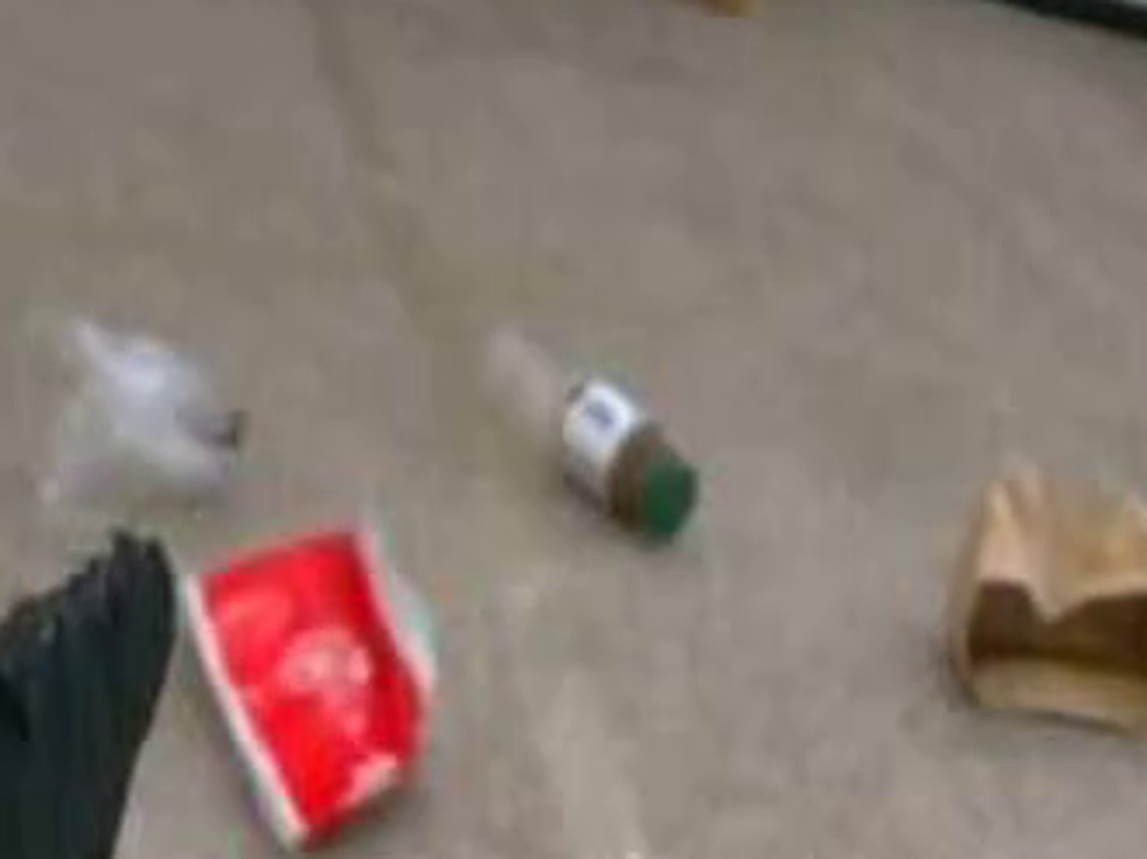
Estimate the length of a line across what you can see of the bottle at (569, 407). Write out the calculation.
Real span ≈ 18.0 cm
Edge pixels: (496, 334), (682, 521)
Span in pixels = √((682 − 496)² + (521 − 334)²) = 264 px
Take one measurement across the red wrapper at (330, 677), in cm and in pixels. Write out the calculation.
Real span ≈ 10.0 cm
Edge pixels: (227, 720), (430, 637)
Span in pixels = √((430 − 227)² + (720 − 637)²) = 219 px
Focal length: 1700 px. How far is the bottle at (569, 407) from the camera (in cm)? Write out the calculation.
Distance = focal length × real span / span in pixels = 1700 × 18.0 / 264 = 115.9 cm
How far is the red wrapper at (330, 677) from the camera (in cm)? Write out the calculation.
Distance = focal length × real span / span in pixels = 1700 × 10.0 / 219 = 77.6 cm
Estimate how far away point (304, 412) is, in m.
1.100
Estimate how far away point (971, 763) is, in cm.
100.1
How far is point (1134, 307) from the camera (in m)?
1.777
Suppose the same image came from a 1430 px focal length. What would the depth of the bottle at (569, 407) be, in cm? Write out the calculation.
Distance = focal length × real span / span in pixels = 1430 × 18.0 / 264 = 97.5 cm
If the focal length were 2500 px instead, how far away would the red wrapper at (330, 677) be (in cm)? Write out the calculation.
Distance = focal length × real span / span in pixels = 2500 × 10.0 / 219 = 114.2 cm
